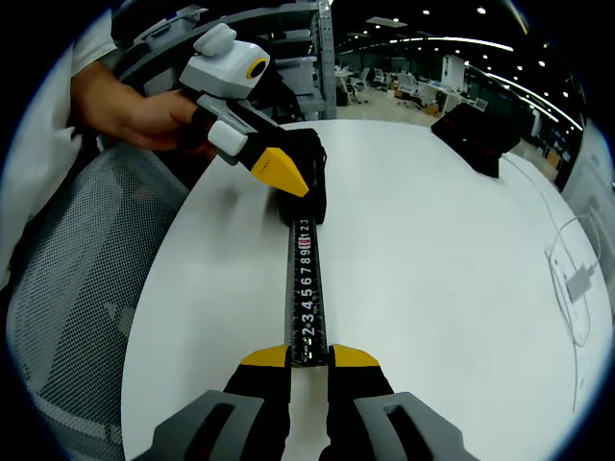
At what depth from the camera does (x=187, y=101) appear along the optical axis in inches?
5.12

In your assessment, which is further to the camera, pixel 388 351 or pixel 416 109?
pixel 416 109

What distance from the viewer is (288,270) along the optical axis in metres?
0.177

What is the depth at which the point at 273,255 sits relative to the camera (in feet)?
0.624

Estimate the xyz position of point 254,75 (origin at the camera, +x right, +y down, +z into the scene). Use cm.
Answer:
(-6.0, -18.2, 15.4)

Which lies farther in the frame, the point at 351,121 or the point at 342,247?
the point at 351,121

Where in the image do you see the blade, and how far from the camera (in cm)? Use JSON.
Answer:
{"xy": [305, 288], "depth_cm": 13.7}

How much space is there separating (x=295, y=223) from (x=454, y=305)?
168 mm

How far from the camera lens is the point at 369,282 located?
0.166 m

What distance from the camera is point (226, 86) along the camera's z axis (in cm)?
13.8

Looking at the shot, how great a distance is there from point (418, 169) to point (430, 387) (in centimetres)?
29.7

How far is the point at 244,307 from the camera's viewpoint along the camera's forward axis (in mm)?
158

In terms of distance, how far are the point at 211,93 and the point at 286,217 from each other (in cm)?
15.3

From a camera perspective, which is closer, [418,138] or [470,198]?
[470,198]

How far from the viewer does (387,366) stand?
0.397 feet

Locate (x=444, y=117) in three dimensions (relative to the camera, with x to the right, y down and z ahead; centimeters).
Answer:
(35.4, -33.8, 36.9)

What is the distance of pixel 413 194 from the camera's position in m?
0.236

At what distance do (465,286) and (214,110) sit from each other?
0.280 metres
